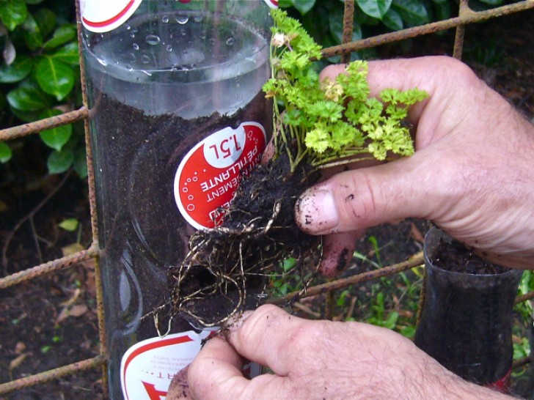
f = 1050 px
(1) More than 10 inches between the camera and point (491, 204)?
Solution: Yes.
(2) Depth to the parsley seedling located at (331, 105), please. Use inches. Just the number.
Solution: 18.1
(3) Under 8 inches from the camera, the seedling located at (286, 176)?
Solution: No.
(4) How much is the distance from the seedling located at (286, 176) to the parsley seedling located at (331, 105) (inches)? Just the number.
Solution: 1.8
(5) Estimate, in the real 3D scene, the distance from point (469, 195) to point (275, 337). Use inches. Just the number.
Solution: 4.4
